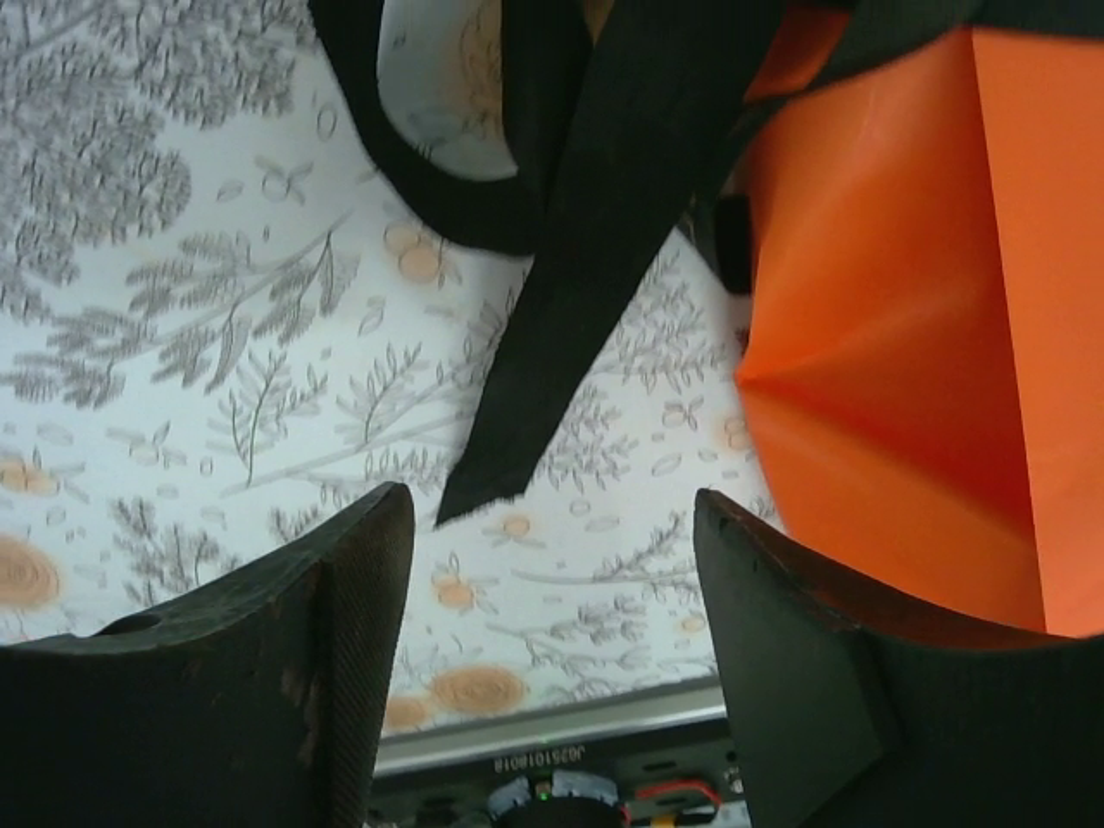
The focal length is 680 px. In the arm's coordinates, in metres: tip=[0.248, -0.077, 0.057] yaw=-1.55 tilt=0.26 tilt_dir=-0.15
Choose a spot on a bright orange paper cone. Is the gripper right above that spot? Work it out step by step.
Bright orange paper cone: at (925, 159)
Where the gripper would land: (545, 390)
Gap right in the image ≈ 0.064 m
Gap up in the image ≈ 0.071 m
Image right, in the arm's axes = (cos(yaw), sin(yaw)) = (cos(-1.55), sin(-1.55)) = (0.021, -1.000)
Image up, in the arm's axes = (-sin(yaw), cos(yaw)) = (1.000, 0.021)
Move = gap right × image right + gap up × image up = 0.064 × (0.021, -1.000) + 0.071 × (1.000, 0.021) = (0.072, -0.063) m
Goal = tip + move = (0.248, -0.077) + (0.072, -0.063) = (0.320, -0.140) m
Distance to move = √(0.072² + (-0.063)²) = 0.096 m
Lined up (within 0.02 m)? 0.096 ≥ 0.02, so no
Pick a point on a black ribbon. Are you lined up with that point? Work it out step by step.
Black ribbon: at (577, 211)
Where the gripper would land: (545, 390)
Gap right in the image ≈ 0.007 m
Gap up in the image ≈ 0.053 m
Image right, in the arm's axes = (cos(yaw), sin(yaw)) = (cos(-1.55), sin(-1.55)) = (0.021, -1.000)
Image up, in the arm's axes = (-sin(yaw), cos(yaw)) = (1.000, 0.021)
Move = gap right × image right + gap up × image up = 0.007 × (0.021, -1.000) + 0.053 × (1.000, 0.021) = (0.053, -0.006) m
Goal = tip + move = (0.248, -0.077) + (0.053, -0.006) = (0.301, -0.083) m
Distance to move = √(0.053² + (-0.006)²) = 0.053 m
Lined up (within 0.02 m)? 0.053 ≥ 0.02, so no
